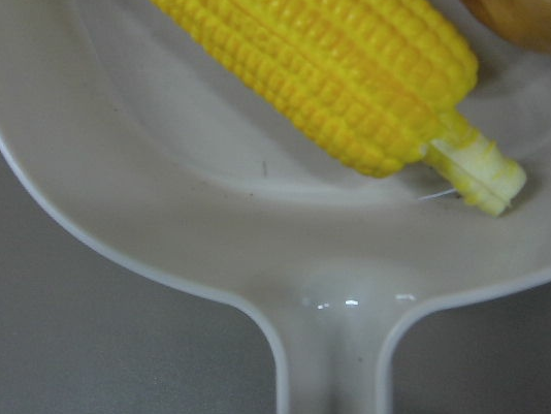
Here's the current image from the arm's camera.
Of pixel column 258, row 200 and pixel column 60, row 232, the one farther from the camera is pixel column 60, row 232.
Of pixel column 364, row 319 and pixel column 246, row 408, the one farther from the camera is pixel column 246, row 408.
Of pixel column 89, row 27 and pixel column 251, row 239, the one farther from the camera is pixel column 89, row 27.
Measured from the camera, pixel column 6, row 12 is 18 cm away.
